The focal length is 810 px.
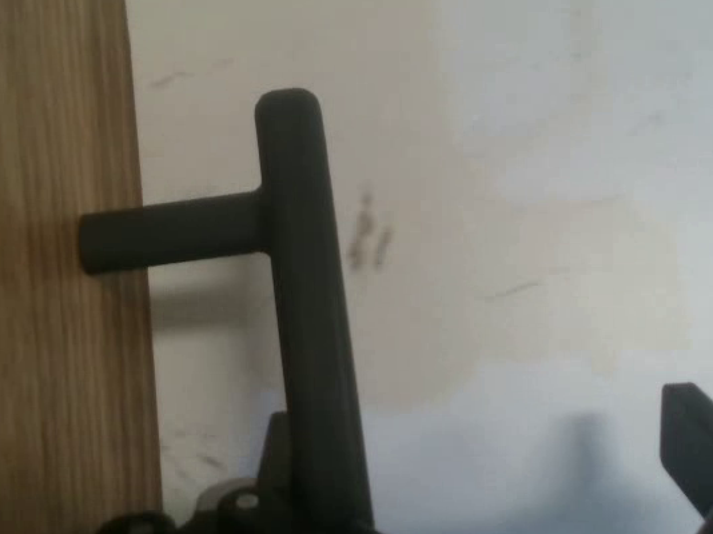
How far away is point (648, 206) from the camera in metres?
0.244

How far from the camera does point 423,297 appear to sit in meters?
0.242

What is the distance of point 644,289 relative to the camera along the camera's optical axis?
0.784ft

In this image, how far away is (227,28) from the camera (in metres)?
0.261

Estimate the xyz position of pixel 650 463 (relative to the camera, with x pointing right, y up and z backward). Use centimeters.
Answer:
(8.2, -5.5, -22.9)

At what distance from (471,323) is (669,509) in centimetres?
7.4

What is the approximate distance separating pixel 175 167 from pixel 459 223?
3.53 inches

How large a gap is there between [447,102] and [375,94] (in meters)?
0.023

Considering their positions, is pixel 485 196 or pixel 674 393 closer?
pixel 674 393

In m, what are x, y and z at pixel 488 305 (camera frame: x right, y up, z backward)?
(0.039, -0.011, -0.241)

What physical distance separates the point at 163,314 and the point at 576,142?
136 mm

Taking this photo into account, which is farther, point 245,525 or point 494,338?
point 494,338

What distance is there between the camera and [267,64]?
10.17 inches

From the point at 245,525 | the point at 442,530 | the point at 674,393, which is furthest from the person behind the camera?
the point at 442,530

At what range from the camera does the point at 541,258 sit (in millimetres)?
242

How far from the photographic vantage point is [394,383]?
0.778 ft

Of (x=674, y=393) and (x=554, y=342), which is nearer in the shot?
(x=674, y=393)

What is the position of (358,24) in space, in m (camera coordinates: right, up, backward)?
(0.001, 0.077, -0.260)

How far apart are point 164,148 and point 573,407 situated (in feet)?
0.478

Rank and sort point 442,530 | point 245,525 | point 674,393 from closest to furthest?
point 245,525 < point 674,393 < point 442,530

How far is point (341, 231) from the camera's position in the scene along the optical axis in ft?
0.810

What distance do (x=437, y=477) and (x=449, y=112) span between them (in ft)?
0.363

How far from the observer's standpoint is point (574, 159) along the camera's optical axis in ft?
0.813
